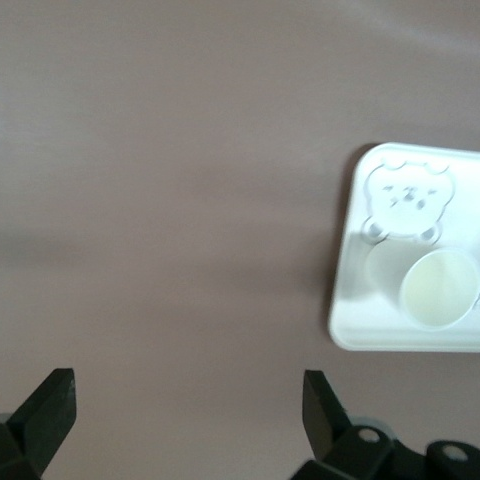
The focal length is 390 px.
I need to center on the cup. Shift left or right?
right

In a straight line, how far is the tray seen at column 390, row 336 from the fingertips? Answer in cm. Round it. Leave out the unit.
35

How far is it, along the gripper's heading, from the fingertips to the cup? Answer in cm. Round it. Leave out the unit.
19

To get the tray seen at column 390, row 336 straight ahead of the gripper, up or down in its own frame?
down

